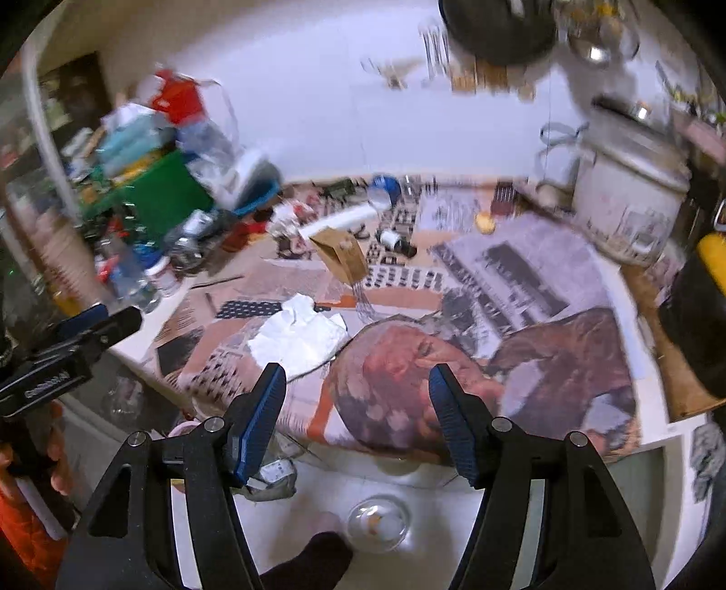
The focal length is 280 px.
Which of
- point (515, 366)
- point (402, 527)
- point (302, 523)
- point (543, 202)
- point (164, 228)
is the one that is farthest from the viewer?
point (302, 523)

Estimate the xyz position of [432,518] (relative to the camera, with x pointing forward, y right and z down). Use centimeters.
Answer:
(70.7, 26.3, 73.9)

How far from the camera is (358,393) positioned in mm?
302

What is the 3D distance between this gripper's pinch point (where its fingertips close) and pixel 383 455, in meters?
0.18

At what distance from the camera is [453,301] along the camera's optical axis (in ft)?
1.20

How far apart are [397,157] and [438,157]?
0.308 feet

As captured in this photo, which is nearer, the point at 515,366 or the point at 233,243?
the point at 515,366

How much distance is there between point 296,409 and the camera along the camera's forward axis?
0.30 m

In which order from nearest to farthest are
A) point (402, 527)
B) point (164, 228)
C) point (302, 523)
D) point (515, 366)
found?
point (515, 366) < point (164, 228) < point (402, 527) < point (302, 523)

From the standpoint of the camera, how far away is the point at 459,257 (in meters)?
0.42

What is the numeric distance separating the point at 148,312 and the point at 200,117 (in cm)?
48.8

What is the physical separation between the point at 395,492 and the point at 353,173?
1004mm

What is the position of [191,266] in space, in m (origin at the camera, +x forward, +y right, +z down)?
(0.498, -0.333, -0.068)

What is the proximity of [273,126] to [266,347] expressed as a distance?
0.54m

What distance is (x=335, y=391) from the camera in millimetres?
308

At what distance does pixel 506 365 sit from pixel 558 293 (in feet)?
0.53

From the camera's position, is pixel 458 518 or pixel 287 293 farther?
pixel 458 518

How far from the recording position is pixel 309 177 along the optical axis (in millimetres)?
670

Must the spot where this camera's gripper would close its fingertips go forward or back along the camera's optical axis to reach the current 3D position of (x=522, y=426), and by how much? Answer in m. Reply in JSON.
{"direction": "forward", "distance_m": 0.104}

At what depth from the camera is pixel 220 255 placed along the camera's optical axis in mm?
543

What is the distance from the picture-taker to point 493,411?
0.25 meters

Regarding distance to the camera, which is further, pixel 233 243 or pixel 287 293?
pixel 233 243

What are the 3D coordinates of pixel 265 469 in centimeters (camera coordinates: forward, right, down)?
(86.9, -33.4, 63.2)

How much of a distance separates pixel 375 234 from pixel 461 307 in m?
0.23

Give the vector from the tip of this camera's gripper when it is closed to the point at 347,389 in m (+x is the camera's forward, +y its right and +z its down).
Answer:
(0.177, -0.009, 0.065)

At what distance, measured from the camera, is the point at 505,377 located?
0.28 metres

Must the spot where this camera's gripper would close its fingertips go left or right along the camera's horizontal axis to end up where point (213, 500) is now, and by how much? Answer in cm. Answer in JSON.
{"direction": "left", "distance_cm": 3.5}
